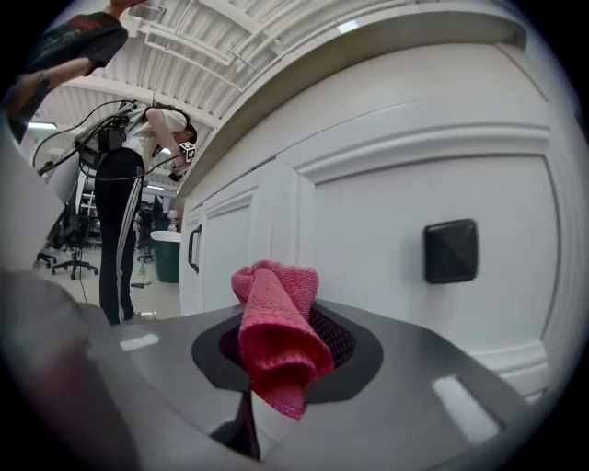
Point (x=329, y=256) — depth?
10.8 centimetres.
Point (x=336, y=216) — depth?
10.6 centimetres.
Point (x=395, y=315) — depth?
7.3 centimetres.
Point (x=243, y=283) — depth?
10.9 centimetres.
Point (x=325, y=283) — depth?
10.7 centimetres.
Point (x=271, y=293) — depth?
7.9 centimetres.
